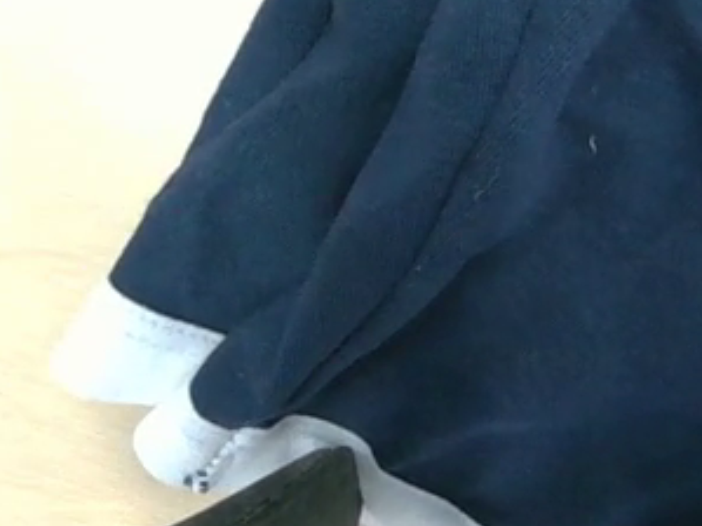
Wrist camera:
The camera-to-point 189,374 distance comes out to 148 millimeters.
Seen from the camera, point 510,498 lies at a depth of 147 millimeters.
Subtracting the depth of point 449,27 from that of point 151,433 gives 40 millimeters.
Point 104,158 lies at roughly 145 millimeters from the camera.
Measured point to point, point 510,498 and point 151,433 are 51 millimeters apart.
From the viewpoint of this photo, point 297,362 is 135 millimeters away.
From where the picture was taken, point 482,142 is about 119 millimeters away.
